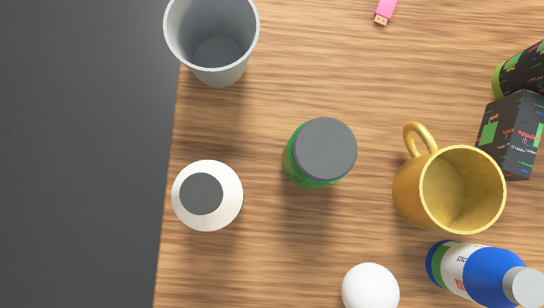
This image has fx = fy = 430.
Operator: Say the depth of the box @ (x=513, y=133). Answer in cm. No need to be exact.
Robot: 41
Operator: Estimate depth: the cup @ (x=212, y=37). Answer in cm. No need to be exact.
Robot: 48
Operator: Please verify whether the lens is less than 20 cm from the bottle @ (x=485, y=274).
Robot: no
